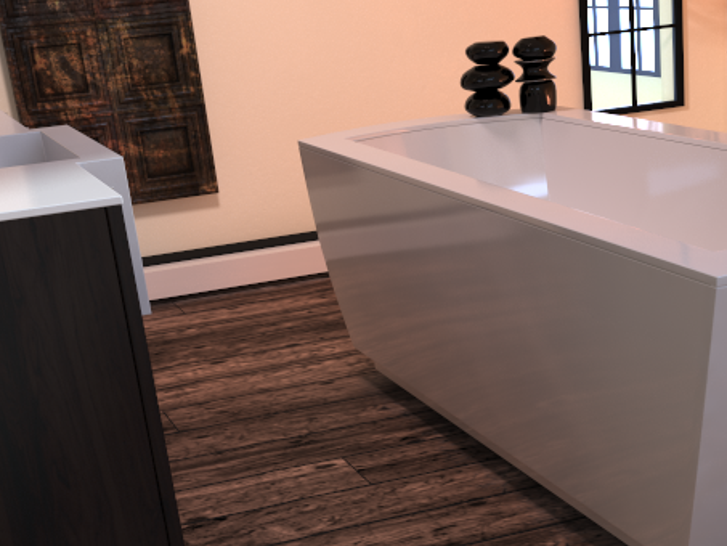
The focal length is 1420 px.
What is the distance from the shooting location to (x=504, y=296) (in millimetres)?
2808

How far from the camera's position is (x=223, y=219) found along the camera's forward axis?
537 cm

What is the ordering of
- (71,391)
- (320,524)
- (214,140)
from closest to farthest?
(71,391)
(320,524)
(214,140)

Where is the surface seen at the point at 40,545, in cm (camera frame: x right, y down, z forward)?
(-47, 40, 206)

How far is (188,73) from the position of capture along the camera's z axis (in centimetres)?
517

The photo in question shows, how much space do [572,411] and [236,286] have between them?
2.80m

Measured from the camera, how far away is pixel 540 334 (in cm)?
268

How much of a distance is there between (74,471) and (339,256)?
1.86 meters

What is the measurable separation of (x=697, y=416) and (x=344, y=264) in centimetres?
175

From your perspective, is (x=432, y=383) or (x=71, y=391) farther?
(x=432, y=383)

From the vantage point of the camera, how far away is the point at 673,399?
2237mm

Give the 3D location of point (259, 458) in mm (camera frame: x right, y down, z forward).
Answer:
(-253, 447, 3423)

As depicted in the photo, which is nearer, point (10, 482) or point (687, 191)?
point (10, 482)

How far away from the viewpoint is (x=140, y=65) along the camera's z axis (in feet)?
16.7

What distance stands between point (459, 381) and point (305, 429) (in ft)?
1.87

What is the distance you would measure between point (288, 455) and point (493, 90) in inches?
51.1

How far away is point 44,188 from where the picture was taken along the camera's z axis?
6.93 feet

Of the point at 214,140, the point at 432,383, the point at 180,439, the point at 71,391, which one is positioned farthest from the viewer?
the point at 214,140

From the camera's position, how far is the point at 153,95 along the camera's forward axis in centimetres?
514

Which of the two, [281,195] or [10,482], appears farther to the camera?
[281,195]

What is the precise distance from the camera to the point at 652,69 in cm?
583

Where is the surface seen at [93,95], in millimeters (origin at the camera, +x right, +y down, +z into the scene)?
(-932, -604, 5083)

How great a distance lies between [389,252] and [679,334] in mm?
1332
